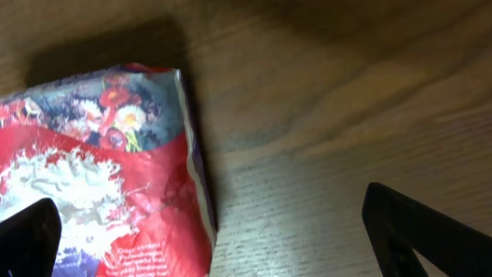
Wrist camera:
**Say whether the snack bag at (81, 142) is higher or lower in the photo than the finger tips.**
higher

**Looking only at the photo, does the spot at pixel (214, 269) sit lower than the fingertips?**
yes

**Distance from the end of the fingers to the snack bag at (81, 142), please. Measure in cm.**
~8.3 centimetres

